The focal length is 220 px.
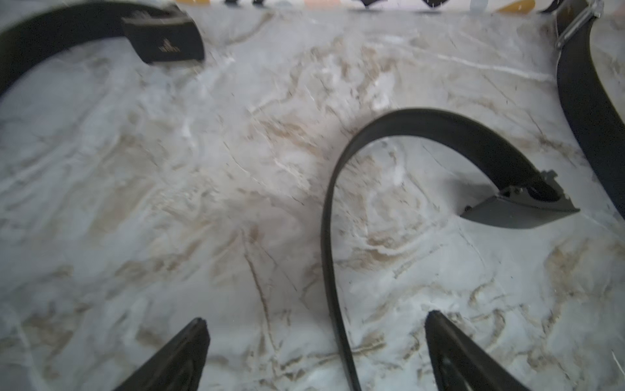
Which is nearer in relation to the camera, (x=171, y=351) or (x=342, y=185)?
(x=171, y=351)

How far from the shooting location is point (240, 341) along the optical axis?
0.16 meters

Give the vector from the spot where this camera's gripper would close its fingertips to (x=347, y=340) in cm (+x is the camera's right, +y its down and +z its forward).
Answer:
(2.9, 4.4, 6.7)

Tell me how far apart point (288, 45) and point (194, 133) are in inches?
6.21

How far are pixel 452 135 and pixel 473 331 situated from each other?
0.545 feet

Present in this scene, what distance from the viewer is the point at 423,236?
193 mm

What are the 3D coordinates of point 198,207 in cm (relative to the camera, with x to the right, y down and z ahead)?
(-9.8, 0.3, 19.4)

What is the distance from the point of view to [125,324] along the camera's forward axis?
6.28 inches

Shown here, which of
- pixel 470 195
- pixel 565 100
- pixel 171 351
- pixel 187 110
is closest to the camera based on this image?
pixel 171 351

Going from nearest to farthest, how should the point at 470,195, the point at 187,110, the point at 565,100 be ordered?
the point at 470,195, the point at 187,110, the point at 565,100

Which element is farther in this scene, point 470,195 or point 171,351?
point 470,195

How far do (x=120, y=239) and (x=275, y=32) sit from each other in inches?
10.94

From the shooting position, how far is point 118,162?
0.674ft

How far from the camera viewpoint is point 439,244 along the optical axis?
0.19m

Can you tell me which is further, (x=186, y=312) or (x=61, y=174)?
(x=61, y=174)

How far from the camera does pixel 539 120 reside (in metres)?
0.25

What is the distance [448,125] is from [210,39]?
0.29 meters

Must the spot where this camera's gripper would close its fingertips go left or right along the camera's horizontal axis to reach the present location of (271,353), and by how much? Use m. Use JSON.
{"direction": "left", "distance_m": 0.026}

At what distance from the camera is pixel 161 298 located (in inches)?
6.56

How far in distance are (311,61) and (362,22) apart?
104 mm

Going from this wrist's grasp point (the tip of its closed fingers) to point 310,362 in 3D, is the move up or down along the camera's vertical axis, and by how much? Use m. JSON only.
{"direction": "down", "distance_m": 0.055}

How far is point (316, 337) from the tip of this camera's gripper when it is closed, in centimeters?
7.9

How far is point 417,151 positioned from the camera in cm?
22.5

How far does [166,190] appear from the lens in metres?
0.20

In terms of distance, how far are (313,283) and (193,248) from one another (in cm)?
10.2

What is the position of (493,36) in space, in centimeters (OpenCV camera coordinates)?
(25.2, -21.2, 29.8)

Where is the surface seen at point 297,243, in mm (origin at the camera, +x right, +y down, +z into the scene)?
(-10, 32, 186)
